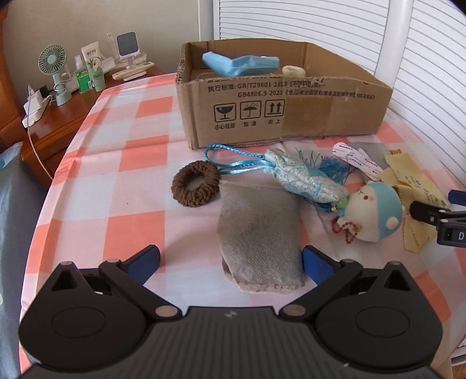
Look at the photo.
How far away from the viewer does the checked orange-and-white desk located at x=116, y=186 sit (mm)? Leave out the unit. 198
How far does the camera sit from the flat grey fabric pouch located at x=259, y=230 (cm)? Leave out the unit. 14.6
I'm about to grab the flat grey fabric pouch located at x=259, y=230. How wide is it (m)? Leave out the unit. 0.059
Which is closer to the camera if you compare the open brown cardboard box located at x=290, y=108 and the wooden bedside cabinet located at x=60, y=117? open brown cardboard box
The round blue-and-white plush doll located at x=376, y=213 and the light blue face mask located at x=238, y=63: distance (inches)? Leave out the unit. 8.6
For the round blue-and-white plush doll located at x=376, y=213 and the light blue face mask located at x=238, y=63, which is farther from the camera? light blue face mask
